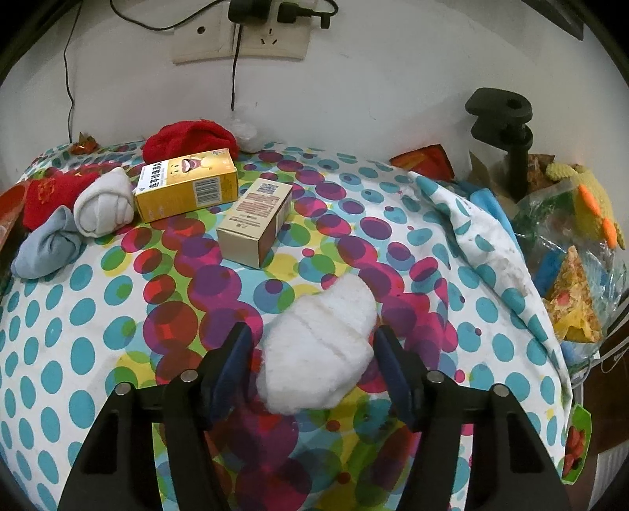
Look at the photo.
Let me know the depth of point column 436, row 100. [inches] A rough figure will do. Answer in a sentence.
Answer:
Relative to the camera, point column 436, row 100 sits at a depth of 8 in.
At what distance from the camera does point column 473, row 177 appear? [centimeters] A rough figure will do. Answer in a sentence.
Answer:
From the viewpoint of this photo, point column 473, row 177 is 27 cm away.
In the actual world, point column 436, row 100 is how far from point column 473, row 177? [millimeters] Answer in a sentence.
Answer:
The distance separating point column 436, row 100 and point column 473, row 177 is roughly 122 mm.
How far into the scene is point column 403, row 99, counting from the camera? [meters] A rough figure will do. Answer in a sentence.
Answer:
Point column 403, row 99 is at a depth of 0.22 m.
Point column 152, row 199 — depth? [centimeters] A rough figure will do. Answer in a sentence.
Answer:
The camera sees point column 152, row 199 at a depth of 15 cm.
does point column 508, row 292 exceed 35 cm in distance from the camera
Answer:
No
